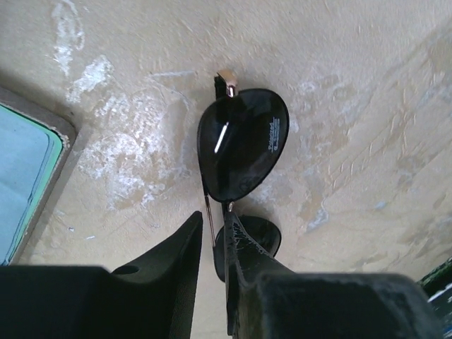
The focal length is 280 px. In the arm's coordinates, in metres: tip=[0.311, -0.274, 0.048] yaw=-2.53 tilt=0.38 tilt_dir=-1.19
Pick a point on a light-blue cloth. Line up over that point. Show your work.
Light-blue cloth: at (27, 145)
Going straight down, the gripper lands at: (213, 206)
Gap right in the image: about -0.097 m
Gap up in the image: about 0.035 m
Image right, in the arm's axes = (cos(yaw), sin(yaw)) = (cos(-2.53), sin(-2.53)) = (-0.819, -0.574)
Image up, in the arm's axes = (-sin(yaw), cos(yaw)) = (0.574, -0.819)
Move = gap right * image right + gap up * image up = -0.097 * (-0.819, -0.574) + 0.035 * (0.574, -0.819) = (0.100, 0.027) m
New position = tip + move = (0.311, -0.274) + (0.100, 0.027) = (0.411, -0.247) m
Length of the move = sqrt(0.100^2 + 0.027^2) = 0.104 m
Lined up before the move (within 0.02 m)? 0.104 >= 0.02, so no
